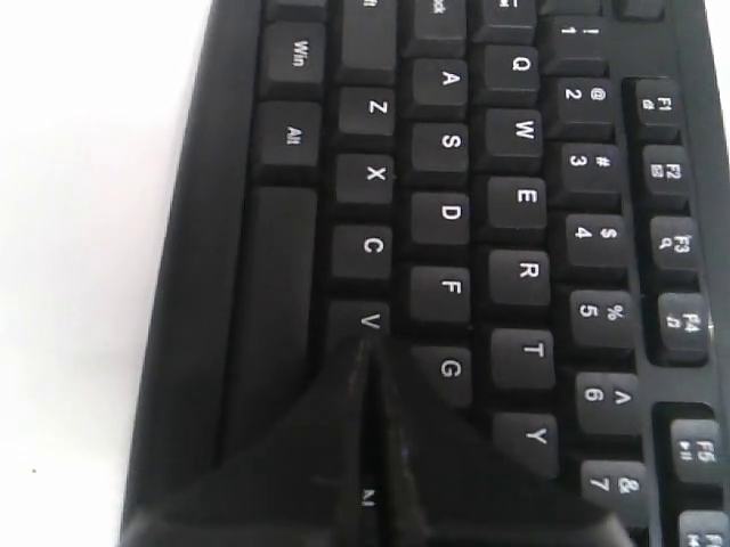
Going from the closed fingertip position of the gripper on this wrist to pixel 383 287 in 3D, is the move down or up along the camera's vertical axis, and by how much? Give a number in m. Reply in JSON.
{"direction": "up", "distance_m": 0.025}

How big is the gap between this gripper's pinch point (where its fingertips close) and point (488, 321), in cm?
3.6

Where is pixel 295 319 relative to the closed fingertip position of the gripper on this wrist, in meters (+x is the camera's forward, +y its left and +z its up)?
(0.012, 0.018, 0.018)

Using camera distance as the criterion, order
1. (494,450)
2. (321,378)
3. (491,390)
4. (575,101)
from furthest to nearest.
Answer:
(575,101), (491,390), (321,378), (494,450)

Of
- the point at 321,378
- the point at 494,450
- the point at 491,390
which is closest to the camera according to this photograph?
the point at 494,450

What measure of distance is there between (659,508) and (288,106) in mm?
129

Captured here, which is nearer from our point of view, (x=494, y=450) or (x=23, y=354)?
(x=494, y=450)

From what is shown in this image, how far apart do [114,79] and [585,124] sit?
0.134 m

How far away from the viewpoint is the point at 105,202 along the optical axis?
0.156 metres

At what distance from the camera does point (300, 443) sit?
74 mm

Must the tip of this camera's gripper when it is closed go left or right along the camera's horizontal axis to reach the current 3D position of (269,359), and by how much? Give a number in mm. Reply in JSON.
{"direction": "left", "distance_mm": 23}

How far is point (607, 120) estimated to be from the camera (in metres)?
0.148

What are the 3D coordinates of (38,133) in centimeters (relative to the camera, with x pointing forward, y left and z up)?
(16.1, 9.3, 3.4)

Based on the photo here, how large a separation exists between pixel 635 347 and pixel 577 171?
45mm

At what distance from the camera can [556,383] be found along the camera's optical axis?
0.131m

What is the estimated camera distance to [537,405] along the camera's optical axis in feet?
0.424

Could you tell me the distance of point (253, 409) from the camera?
0.416 feet

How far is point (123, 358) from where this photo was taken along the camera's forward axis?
0.145 metres

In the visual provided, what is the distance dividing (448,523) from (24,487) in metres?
0.128

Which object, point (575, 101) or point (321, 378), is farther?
point (575, 101)

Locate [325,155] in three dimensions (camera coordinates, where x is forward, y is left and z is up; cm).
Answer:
(14.5, 1.0, 2.5)

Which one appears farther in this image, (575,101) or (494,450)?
(575,101)

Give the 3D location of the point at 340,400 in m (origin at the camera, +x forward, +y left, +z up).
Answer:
(0.088, 0.004, -0.023)

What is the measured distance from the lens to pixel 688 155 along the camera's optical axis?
0.486 ft

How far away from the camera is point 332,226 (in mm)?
139

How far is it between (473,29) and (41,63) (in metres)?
0.126

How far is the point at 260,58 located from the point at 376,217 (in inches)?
2.23
